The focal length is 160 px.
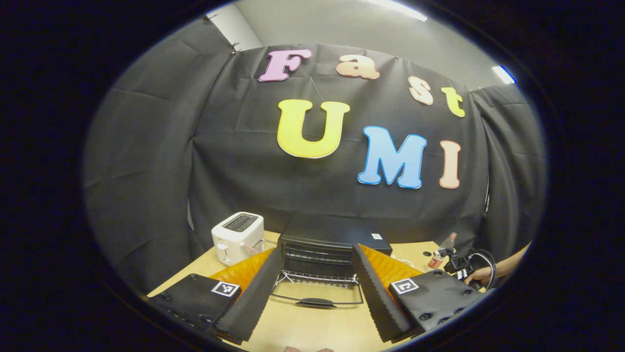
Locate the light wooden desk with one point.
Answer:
(312, 327)

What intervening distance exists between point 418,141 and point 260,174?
83.9cm

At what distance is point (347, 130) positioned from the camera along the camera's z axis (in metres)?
0.696

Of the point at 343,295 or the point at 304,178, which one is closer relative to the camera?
the point at 343,295

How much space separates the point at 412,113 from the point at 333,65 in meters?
0.525

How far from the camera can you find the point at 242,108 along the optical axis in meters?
0.708

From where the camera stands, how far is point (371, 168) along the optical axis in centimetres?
70.7

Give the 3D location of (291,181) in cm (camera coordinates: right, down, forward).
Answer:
(-10.2, 1.6, 74.2)

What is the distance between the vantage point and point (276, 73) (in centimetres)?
68.1

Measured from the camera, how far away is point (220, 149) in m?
0.729

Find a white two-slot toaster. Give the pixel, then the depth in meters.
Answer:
[238,237], 0.418 meters

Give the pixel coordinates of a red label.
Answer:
[436, 261]

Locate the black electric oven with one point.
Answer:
(322, 254)

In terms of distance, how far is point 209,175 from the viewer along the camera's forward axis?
741mm

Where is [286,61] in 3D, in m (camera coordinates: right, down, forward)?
(-0.155, -0.783, 0.665)

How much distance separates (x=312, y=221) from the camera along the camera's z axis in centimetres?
56.7

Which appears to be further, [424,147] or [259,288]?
[424,147]

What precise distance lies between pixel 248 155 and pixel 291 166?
235 millimetres

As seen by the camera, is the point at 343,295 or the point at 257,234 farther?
the point at 257,234

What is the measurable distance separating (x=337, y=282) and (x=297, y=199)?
0.469m

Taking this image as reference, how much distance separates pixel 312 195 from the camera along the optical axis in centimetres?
74.4
